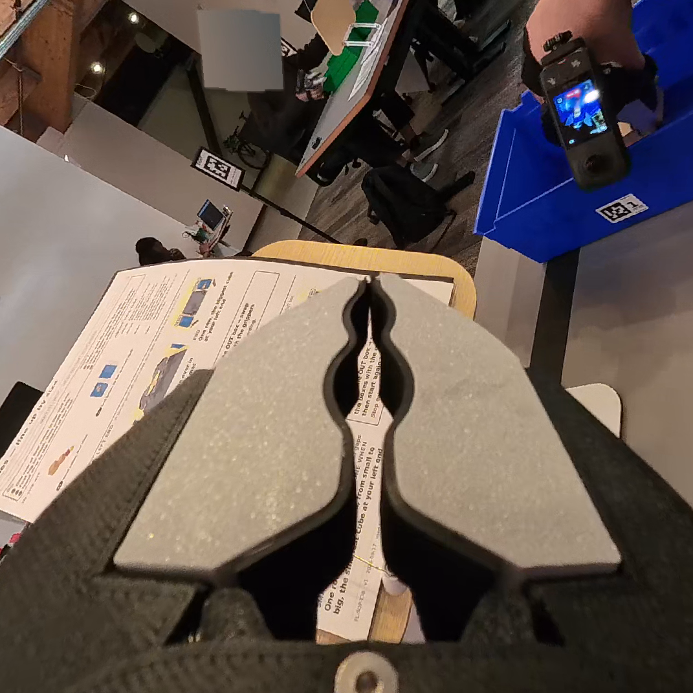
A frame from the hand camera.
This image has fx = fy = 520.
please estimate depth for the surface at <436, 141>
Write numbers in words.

Three thousand one hundred forty-five millimetres

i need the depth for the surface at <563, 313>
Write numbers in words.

Five hundred sixty-five millimetres

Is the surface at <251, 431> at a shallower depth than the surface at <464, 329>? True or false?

True

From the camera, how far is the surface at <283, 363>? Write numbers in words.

Ninety-seven millimetres

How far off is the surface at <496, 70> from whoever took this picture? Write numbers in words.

Two thousand eight hundred ninety-five millimetres

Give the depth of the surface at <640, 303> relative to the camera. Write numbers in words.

Four hundred eighty-one millimetres

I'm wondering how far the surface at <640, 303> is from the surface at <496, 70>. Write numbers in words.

Two thousand nine hundred thirty-four millimetres

